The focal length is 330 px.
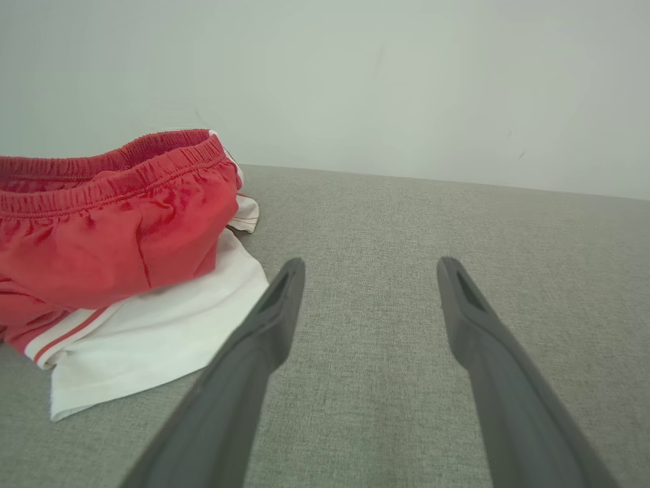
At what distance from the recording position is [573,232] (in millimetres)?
316

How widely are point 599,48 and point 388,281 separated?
1.853ft

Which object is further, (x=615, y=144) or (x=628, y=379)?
(x=615, y=144)

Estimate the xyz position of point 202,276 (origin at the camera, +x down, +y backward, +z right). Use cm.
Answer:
(2.5, -25.7, -9.1)

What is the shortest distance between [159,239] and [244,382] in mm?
174

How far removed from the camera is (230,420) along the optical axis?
6.3cm

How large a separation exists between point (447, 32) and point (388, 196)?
0.330 metres

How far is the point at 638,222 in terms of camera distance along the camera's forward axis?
335 millimetres

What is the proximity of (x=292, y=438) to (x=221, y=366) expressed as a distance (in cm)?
13.0

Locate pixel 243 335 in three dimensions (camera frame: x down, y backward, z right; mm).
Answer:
(21, -79, -19)

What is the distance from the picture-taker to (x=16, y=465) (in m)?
0.173

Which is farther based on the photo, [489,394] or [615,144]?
[615,144]

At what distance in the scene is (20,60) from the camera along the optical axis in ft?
2.172

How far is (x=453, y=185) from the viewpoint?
42.5cm

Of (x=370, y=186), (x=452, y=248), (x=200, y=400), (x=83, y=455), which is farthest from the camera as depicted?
(x=370, y=186)

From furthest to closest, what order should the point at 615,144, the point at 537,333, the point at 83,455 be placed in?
1. the point at 615,144
2. the point at 537,333
3. the point at 83,455

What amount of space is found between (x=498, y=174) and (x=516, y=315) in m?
0.467

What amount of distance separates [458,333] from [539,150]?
2.094 feet

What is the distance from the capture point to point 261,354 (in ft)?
0.260

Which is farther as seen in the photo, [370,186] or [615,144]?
[615,144]

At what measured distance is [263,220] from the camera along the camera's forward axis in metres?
0.345

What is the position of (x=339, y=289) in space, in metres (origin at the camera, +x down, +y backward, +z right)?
(0.035, -0.255, 0.012)

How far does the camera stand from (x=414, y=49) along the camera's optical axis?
1.747 ft
